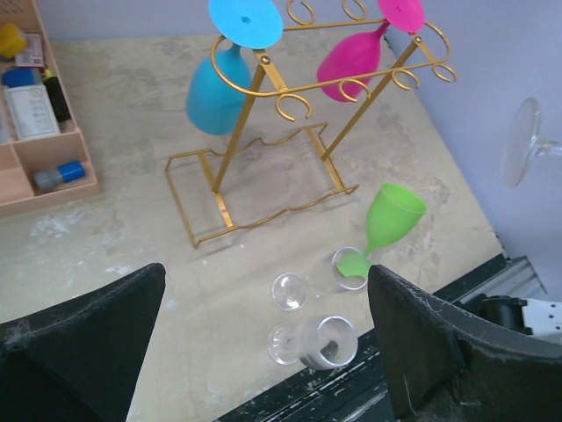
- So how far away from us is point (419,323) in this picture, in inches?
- ~3.7 in.
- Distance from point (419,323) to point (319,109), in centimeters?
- ~74.0 cm.
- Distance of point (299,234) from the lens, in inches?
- ~25.7 in.
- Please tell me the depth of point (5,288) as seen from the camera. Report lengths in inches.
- ~18.2 in.
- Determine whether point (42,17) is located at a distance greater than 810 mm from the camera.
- No.
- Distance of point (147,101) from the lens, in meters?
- ~0.636 m.
